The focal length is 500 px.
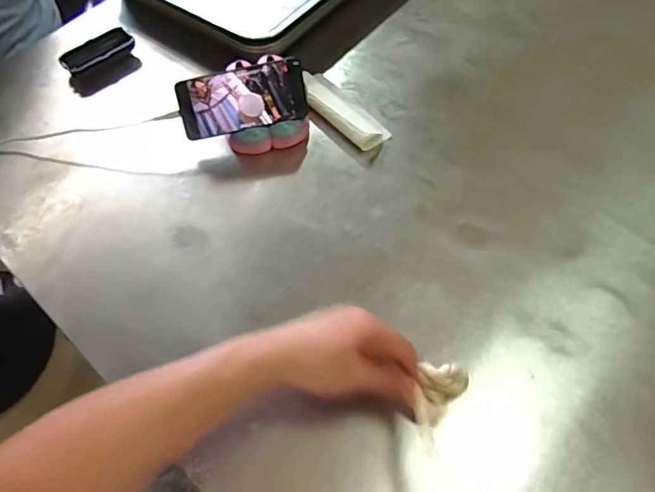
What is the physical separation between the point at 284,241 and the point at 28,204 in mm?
322

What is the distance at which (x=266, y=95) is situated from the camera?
613 millimetres

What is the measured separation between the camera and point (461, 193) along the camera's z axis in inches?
23.77

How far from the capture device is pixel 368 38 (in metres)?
0.761

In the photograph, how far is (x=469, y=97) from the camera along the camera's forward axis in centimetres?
68.3

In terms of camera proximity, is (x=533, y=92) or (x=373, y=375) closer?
(x=373, y=375)

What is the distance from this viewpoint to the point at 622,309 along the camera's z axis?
52.8 cm

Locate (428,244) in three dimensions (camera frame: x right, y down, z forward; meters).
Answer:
(0.110, -0.002, 0.565)

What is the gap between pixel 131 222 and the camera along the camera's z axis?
22.85 inches

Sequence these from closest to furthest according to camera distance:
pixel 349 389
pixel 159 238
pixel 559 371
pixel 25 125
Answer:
pixel 349 389, pixel 559 371, pixel 159 238, pixel 25 125

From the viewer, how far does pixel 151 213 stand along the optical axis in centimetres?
59.0

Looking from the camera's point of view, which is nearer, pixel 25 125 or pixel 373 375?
pixel 373 375

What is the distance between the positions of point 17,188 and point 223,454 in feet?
1.376

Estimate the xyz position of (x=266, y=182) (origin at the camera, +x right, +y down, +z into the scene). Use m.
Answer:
(-0.078, -0.080, 0.620)

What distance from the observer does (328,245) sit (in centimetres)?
57.2

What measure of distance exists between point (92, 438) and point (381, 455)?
24.4 centimetres

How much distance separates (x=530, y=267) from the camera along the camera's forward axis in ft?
1.819

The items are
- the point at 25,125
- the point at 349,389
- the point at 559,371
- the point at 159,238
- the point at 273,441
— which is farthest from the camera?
the point at 25,125

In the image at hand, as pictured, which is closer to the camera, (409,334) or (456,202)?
(409,334)

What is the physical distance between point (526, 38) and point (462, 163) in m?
0.249

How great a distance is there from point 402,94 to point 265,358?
0.455 m

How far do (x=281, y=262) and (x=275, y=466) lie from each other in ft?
0.708

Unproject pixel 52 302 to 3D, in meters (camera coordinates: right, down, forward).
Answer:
(-0.302, 0.062, 0.518)
